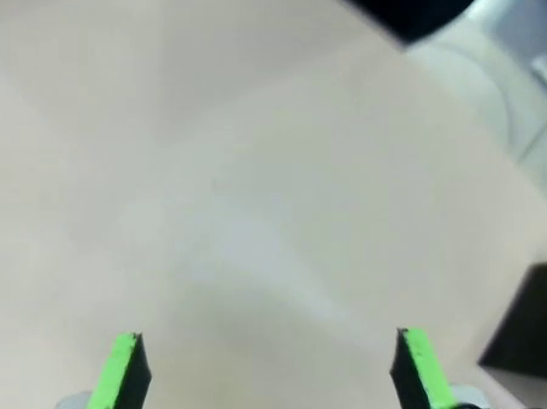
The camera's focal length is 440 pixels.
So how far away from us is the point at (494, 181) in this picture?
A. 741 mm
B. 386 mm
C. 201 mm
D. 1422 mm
B
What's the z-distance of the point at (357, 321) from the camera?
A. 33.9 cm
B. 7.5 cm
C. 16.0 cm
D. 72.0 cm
A
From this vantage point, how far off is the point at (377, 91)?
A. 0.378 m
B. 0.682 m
A
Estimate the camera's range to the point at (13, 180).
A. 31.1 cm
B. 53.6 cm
A
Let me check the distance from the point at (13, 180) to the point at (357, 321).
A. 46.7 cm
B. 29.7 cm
B
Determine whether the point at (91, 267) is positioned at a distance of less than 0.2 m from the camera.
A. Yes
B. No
B
